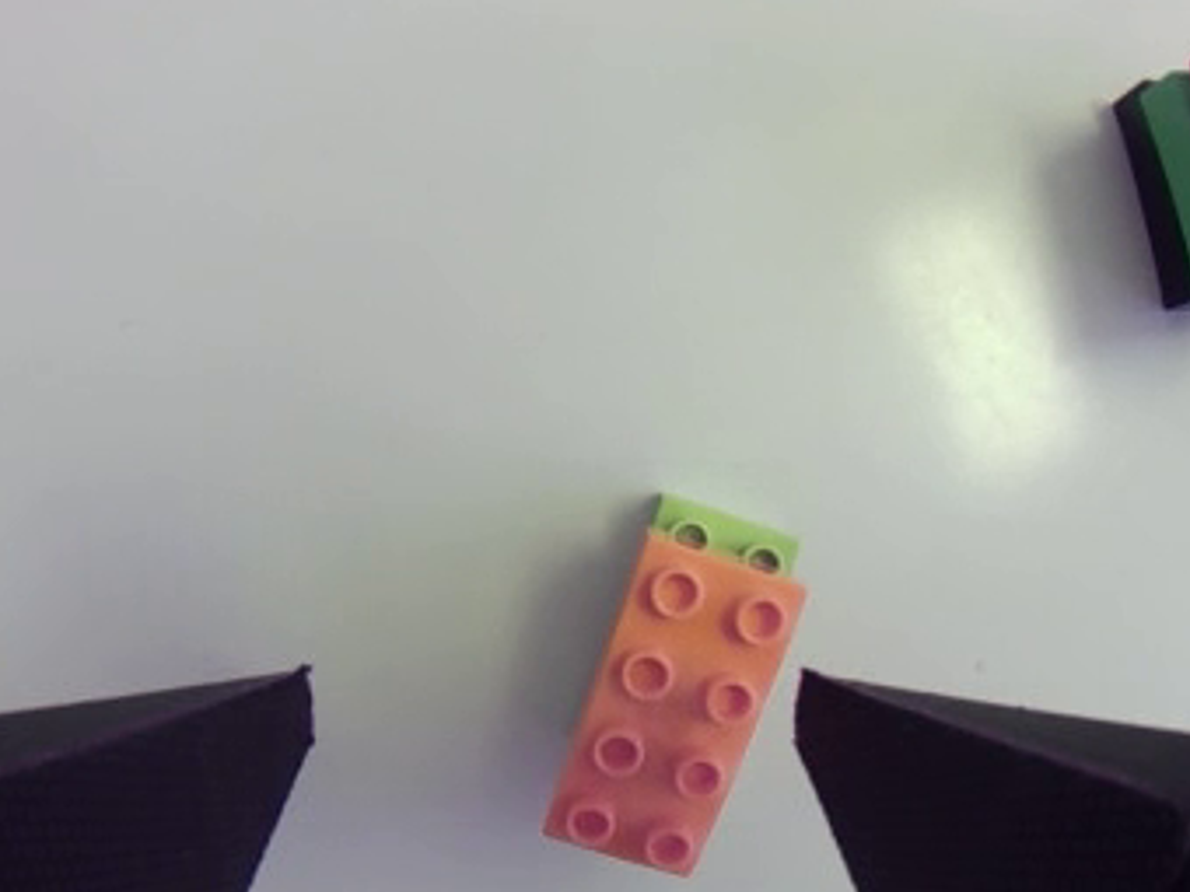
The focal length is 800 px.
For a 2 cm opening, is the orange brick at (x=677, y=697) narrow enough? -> No
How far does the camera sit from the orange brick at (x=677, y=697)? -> The camera is 14.2 cm from the orange brick at (x=677, y=697).
